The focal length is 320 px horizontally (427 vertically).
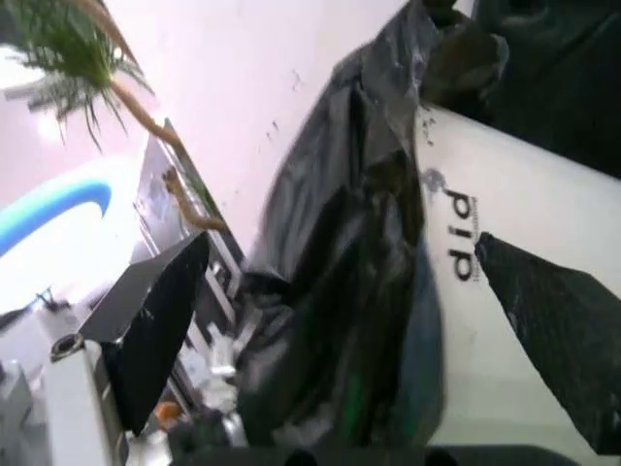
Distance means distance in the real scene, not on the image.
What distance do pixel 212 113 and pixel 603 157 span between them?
71.6 centimetres

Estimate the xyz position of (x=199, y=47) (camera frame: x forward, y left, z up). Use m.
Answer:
(0.710, 0.240, 0.321)

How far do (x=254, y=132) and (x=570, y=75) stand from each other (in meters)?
0.55

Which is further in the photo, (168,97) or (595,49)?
(168,97)

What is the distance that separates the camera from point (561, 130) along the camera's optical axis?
34.4 centimetres

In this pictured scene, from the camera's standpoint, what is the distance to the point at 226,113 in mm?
738

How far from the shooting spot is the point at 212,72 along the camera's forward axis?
0.72m

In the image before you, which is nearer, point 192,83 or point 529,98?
point 529,98

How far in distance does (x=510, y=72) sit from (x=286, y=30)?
1.194ft

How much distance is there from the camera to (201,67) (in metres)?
0.73

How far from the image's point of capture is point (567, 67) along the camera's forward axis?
32.4 centimetres

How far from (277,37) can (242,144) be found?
8.69 inches

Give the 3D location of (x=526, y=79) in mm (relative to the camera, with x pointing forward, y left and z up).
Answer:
(347, -247, 132)

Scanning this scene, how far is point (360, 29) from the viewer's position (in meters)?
0.48

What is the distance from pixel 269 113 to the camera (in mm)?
657

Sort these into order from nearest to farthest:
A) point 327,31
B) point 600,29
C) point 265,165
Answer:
point 600,29 < point 327,31 < point 265,165

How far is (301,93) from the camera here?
590 mm

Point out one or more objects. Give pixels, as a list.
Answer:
- bag (339, 273)
